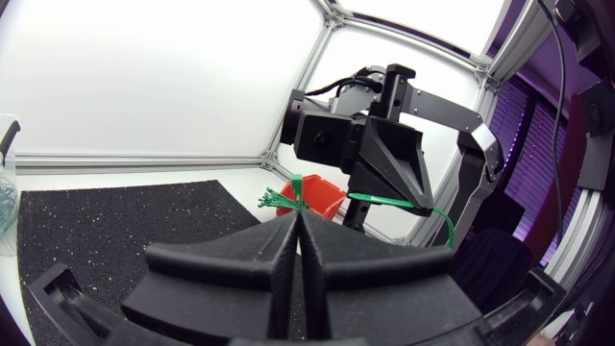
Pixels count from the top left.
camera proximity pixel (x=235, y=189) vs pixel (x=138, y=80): pixel (x=138, y=80)
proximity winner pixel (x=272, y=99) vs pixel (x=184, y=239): pixel (x=184, y=239)
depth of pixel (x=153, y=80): 45.1 cm
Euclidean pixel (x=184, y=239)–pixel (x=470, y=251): 105.9 cm
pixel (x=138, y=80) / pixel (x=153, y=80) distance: 4.2 cm
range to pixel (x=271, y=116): 92.7 cm
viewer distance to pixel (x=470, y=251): 67.0 cm
